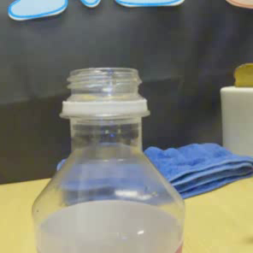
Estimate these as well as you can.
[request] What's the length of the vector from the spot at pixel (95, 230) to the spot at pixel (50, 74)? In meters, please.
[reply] 0.480 meters
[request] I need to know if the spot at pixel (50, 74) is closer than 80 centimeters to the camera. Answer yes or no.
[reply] yes
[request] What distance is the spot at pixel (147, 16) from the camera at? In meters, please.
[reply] 0.533 meters
